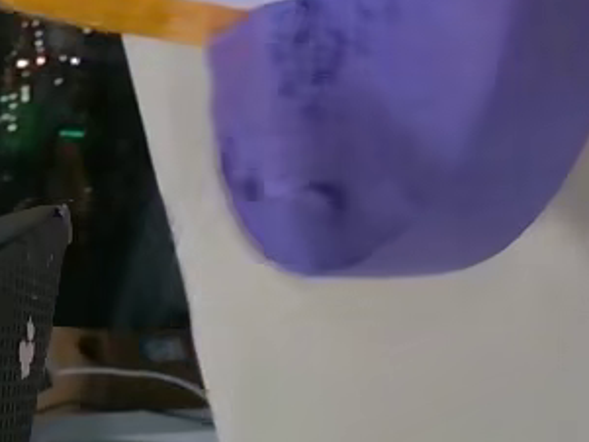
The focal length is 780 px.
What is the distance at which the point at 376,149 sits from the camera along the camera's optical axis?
0.125 meters

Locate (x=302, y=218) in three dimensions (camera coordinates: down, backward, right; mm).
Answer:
(-1, -138, 1)

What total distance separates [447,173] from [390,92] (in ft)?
0.055

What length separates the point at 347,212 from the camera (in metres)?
0.130

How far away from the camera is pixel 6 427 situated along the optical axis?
7.8cm

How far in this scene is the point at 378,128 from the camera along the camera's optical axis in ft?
0.408

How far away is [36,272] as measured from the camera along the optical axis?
0.088m

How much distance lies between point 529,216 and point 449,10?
0.125 feet

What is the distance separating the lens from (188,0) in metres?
0.152

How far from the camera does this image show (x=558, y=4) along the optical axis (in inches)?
4.20

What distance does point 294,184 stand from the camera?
14.0 cm

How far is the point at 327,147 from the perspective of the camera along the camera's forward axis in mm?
133

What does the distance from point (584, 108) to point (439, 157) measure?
0.078 ft

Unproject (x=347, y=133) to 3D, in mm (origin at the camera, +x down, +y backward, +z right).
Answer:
(-15, -130, 9)

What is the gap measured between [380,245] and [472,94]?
28 mm

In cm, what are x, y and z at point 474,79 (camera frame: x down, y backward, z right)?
(-2.0, -11.0, 2.5)

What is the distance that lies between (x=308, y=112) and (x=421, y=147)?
0.028m

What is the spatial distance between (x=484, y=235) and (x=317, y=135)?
0.108 ft
